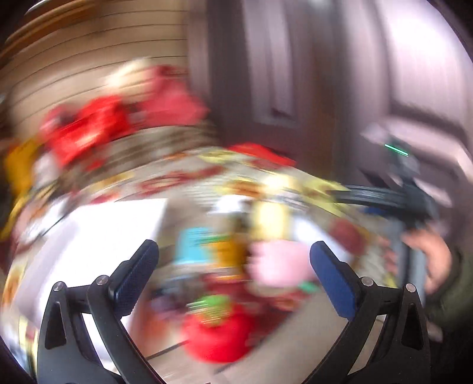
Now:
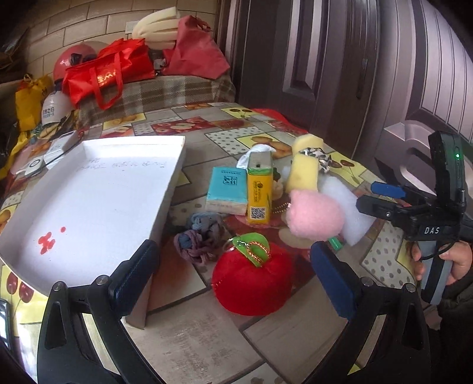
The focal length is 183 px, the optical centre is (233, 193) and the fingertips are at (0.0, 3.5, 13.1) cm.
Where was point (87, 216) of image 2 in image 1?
[87, 274]
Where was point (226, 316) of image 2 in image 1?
[203, 363]
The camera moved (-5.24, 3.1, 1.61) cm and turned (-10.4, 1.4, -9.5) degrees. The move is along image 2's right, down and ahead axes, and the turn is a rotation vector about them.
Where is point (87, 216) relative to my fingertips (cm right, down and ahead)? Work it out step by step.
Same point in image 1: (87, 274)
Lens distortion: too large to triangulate
Depth ≈ 18.7 cm
Right of the camera ≈ -19.8 cm
Down from the camera ≈ 3.1 cm
Offset = (right, down, depth) − fingertips = (-19.8, 3.1, 18.7) − (0.0, 3.5, 13.1) = (-19.8, -0.4, 5.6) cm
Between the fingers? no
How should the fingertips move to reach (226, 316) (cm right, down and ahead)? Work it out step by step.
Same point in image 1: (203, 363)
Lens distortion: too large to triangulate
Depth ≈ 12.9 cm
Right of the camera ≈ -0.6 cm
Down from the camera ≈ 10.5 cm
Offset = (right, down, depth) − fingertips = (-0.6, 10.5, 12.9) − (0.0, 3.5, 13.1) = (-0.6, 7.0, -0.2) cm
Between the fingers? no
